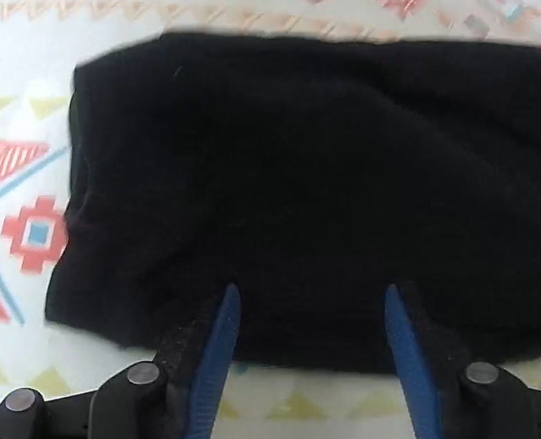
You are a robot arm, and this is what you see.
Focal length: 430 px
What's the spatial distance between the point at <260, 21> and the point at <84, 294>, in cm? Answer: The distance of the point at <260, 21> from the point at <84, 294> is about 16.6 cm.
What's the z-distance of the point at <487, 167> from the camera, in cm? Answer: Looking through the camera, the point at <487, 167> is about 16.6 cm away.
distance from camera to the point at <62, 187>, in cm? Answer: The point at <62, 187> is at a depth of 16.8 cm.
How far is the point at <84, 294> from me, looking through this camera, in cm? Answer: From the lens, the point at <84, 294> is about 14.2 cm away.
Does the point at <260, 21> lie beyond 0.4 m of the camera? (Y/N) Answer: N
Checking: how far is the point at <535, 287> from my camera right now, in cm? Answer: Measured from the camera, the point at <535, 287> is 15.8 cm away.
